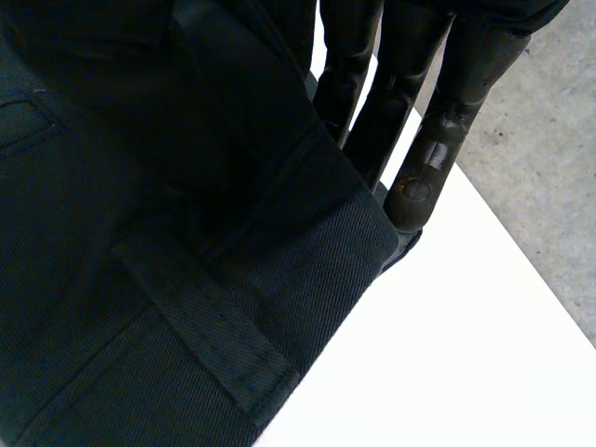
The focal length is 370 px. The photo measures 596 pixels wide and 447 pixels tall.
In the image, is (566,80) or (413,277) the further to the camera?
(566,80)

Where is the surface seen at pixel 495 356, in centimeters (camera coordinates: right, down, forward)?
(18.4, 12.4, 33.3)

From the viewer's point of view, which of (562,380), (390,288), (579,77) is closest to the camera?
(390,288)

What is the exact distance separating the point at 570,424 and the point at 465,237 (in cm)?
21.0

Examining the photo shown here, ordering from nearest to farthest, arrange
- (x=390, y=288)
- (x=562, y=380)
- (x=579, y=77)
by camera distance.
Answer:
(x=390, y=288) → (x=562, y=380) → (x=579, y=77)

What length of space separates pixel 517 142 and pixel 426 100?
15.7cm

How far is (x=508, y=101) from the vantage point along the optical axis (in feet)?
1.792

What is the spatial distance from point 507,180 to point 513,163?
2.8 centimetres

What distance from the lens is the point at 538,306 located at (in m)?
0.487

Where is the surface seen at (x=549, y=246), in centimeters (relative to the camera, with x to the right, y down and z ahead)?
(39.6, 4.0, 56.4)

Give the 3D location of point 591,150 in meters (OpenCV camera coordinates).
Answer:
(0.413, -0.097, 0.505)

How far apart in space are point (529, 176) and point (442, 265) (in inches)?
12.16

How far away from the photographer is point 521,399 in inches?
12.72

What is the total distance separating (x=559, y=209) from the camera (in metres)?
0.545

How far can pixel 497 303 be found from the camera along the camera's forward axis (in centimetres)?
40.2

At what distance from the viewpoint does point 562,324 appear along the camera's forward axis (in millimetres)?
515

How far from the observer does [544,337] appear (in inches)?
17.28

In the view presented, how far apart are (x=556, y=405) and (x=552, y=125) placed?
0.376 m

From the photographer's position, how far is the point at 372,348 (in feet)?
0.806

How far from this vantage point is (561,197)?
0.539m

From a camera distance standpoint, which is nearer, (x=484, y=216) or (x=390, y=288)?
(x=390, y=288)

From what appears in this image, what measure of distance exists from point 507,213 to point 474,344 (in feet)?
1.131

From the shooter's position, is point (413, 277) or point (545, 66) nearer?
point (413, 277)
